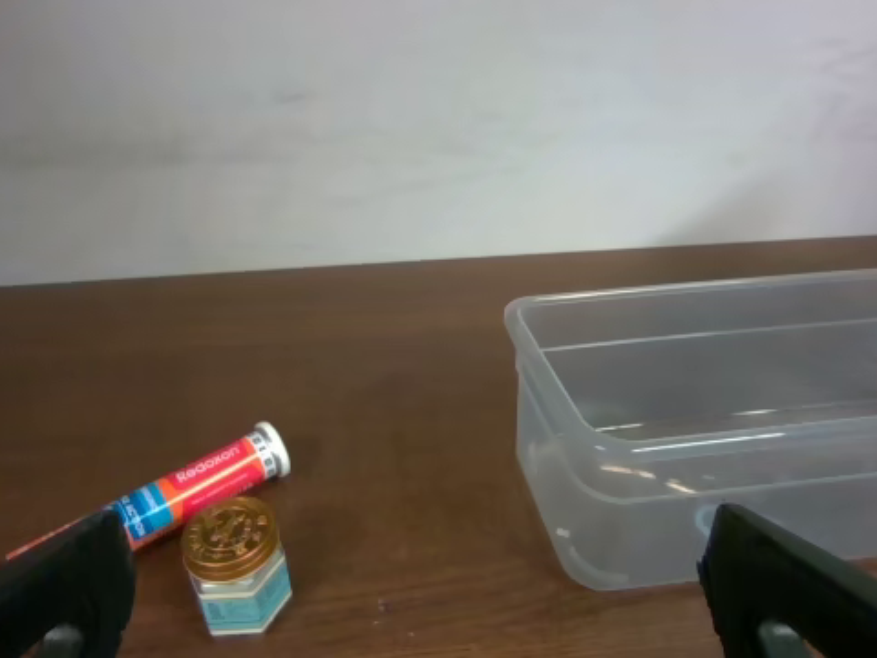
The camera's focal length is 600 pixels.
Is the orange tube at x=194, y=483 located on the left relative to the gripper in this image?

Yep

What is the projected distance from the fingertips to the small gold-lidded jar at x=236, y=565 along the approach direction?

10.4 centimetres from the fingertips.

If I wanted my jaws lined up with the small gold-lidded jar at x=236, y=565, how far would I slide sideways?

Best guess: 7.6 centimetres to the left.

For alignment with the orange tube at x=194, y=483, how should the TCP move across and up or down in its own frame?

Go 12.1 centimetres to the left and 13.8 centimetres down.

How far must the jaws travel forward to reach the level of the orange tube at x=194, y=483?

The orange tube at x=194, y=483: 17.4 centimetres.

